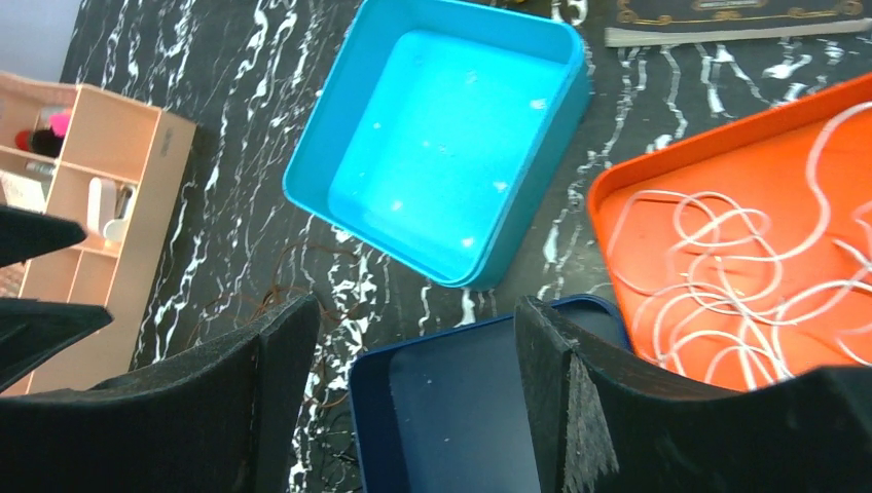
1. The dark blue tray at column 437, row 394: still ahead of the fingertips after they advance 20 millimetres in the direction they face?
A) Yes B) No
A
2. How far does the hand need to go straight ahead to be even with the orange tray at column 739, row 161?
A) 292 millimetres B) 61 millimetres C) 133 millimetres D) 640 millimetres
C
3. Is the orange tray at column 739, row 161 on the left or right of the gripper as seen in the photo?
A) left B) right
B
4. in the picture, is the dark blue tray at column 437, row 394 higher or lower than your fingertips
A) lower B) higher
A
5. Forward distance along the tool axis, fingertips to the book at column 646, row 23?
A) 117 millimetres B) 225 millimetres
B
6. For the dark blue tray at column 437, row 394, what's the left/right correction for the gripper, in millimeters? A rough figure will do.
9 millimetres to the right
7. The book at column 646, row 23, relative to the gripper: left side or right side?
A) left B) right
B
